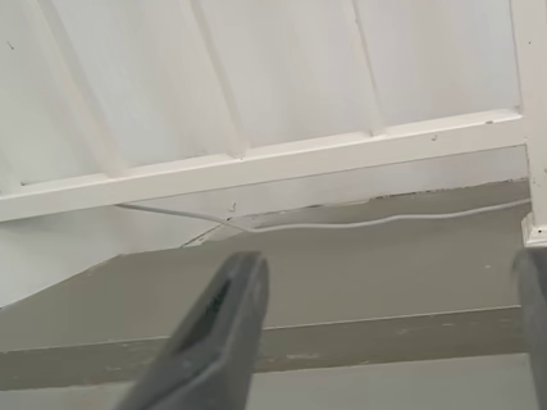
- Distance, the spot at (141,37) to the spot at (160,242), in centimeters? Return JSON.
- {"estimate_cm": 35.3}
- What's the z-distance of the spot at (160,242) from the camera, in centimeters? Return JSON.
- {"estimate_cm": 115.7}
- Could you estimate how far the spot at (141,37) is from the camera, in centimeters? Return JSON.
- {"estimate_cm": 108.5}
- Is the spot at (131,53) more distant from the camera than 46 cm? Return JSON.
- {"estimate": true}
